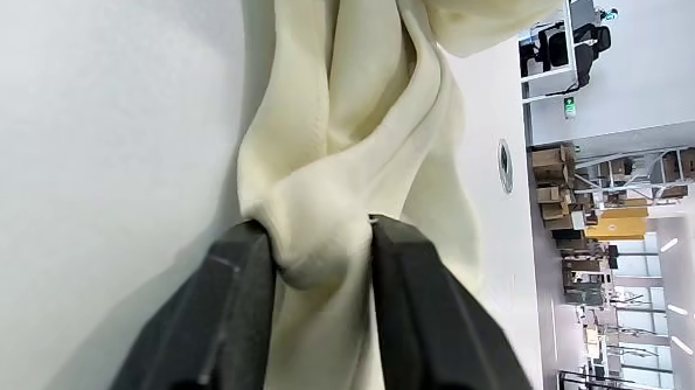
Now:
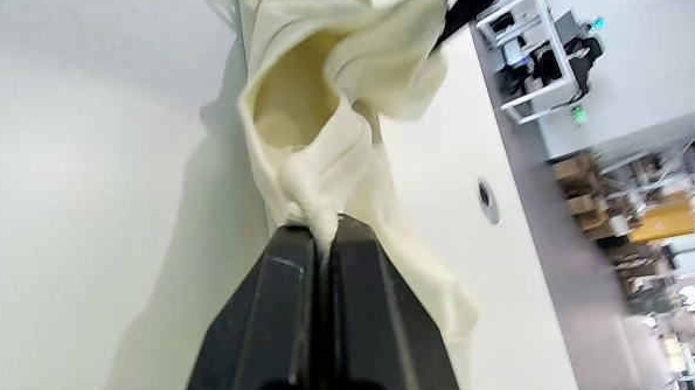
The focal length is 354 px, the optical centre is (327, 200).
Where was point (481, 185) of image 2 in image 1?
[503, 147]
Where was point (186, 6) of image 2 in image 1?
out of view
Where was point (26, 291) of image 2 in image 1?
out of view
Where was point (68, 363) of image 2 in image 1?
out of view
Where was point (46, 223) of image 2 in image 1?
out of view
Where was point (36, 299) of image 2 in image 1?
out of view
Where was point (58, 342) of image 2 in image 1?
out of view
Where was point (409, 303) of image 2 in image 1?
on the gripper
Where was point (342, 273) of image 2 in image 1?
on the gripper
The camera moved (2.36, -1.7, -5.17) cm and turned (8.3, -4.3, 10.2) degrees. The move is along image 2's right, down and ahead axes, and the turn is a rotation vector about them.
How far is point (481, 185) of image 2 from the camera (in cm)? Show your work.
Same point in image 1: (503, 147)
Lens distortion: small
Without the rotation = (503, 147) rotated by (-8.3, 4.3, -10.2) degrees = (526, 164)
Parallax in x = 526 - 481 = 45 px
Pixels from centre = 526 - 327 = 199 px
Depth = (focal length * move right - pixels from centre * move ahead) / parallax = (354 * 2.36 - 199 * (-5.17)) / 45 = (835.44 - (-1028.83)) / 45 = 1864.27 / 45 = 41.4 cm
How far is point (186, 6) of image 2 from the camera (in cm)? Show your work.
Same point in image 1: out of view, so can't triangulate
Estimated depth ~ 17.2 cm
